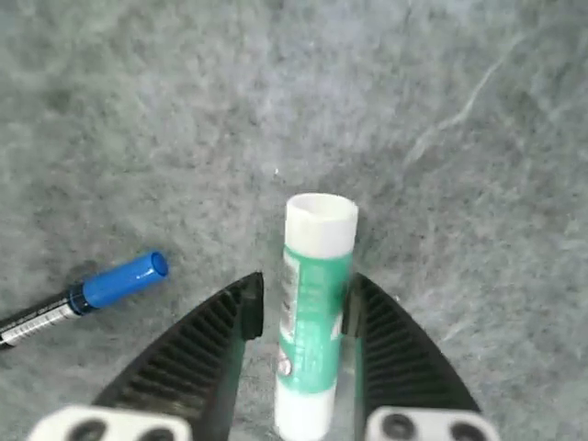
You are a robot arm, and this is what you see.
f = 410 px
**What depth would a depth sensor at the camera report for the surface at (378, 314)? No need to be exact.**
That's 11 cm.

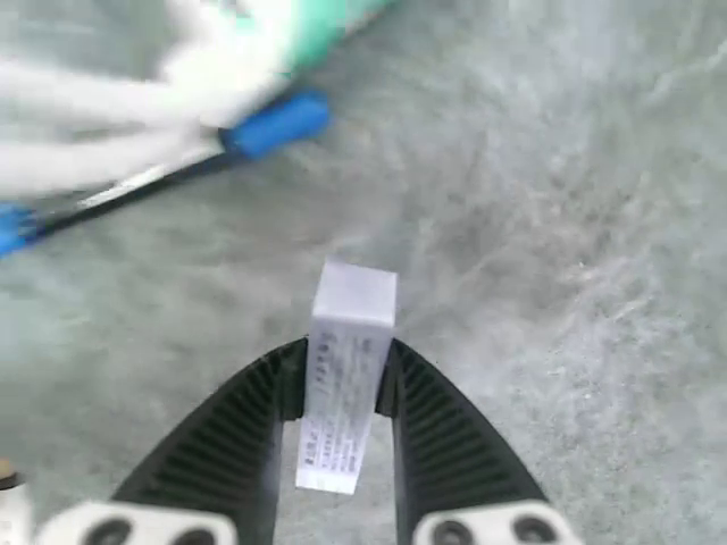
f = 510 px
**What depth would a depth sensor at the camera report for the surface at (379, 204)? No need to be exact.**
That's 16 cm.

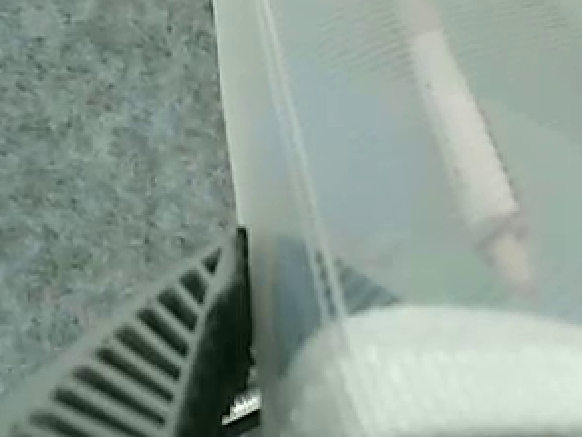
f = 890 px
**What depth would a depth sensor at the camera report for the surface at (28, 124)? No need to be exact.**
That's 24 cm.

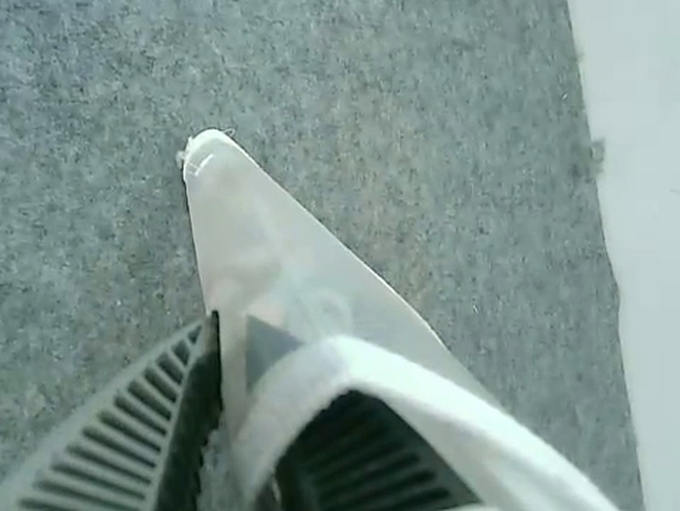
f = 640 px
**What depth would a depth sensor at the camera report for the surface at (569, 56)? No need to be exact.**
That's 42 cm.

